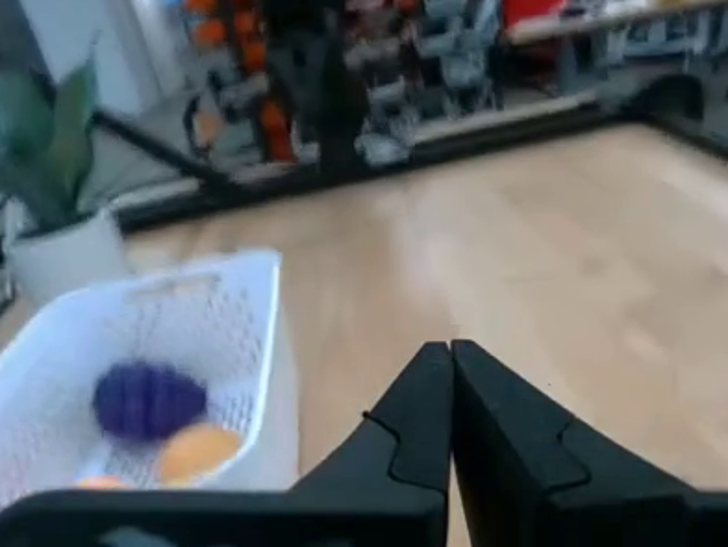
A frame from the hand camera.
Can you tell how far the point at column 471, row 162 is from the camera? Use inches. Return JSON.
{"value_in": 27.3}
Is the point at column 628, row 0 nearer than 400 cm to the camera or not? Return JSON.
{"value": true}
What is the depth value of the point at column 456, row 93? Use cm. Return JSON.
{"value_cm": 209.1}
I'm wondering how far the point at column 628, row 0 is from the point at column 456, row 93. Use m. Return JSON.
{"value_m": 0.696}
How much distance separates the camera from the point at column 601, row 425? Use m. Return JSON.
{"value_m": 0.294}
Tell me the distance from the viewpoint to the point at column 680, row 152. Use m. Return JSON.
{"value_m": 0.588}
